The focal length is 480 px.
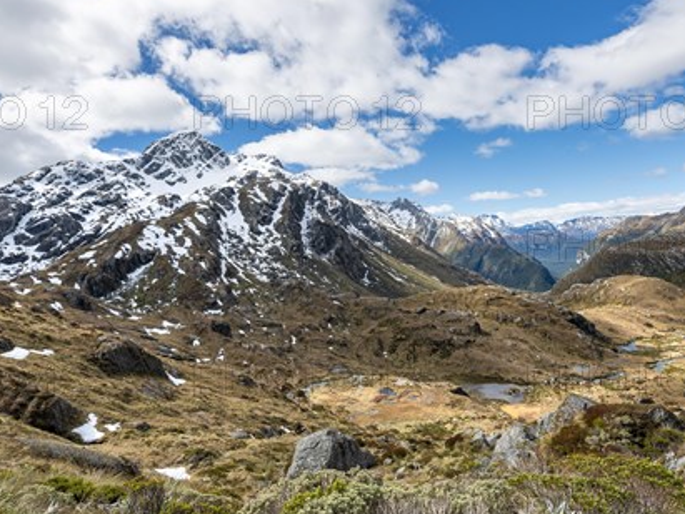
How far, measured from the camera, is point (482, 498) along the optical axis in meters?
7.14

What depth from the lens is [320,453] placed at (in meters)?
27.2

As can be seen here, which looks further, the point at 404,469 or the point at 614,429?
the point at 404,469

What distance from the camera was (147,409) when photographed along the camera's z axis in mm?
52547

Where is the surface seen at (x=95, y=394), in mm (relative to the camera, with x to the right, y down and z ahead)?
(-26215, 14688, 51608)

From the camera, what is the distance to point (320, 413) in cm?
7987

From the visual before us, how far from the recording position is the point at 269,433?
50.8m

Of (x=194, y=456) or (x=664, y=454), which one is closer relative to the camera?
(x=664, y=454)

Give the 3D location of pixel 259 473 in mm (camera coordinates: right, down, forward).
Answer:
(-5181, 13548, 30035)

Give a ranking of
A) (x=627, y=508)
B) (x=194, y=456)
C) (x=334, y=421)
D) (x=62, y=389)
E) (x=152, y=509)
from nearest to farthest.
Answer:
1. (x=627, y=508)
2. (x=152, y=509)
3. (x=194, y=456)
4. (x=62, y=389)
5. (x=334, y=421)

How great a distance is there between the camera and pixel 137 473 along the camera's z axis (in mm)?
26009

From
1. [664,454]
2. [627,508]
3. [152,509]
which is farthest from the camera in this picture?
[664,454]

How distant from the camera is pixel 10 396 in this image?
1508 inches

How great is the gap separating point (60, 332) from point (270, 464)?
58422 millimetres

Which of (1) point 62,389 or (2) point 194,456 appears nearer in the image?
(2) point 194,456

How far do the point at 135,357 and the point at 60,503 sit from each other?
66097mm

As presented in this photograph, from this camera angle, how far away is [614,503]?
721 cm

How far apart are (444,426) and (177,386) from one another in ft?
130

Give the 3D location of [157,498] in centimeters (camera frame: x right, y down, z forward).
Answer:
(-401, 525, 1050)

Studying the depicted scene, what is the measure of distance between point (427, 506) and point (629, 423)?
77.1 feet

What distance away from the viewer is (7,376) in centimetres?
4055

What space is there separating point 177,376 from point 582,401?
6627 cm

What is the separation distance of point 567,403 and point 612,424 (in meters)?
6.72
